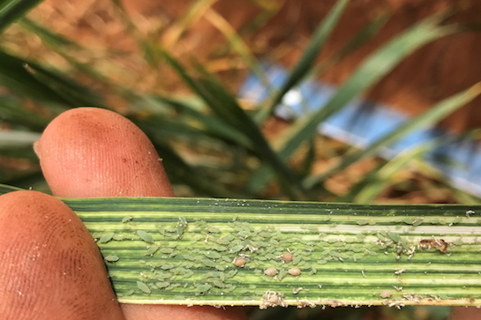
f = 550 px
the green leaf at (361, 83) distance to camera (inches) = 8
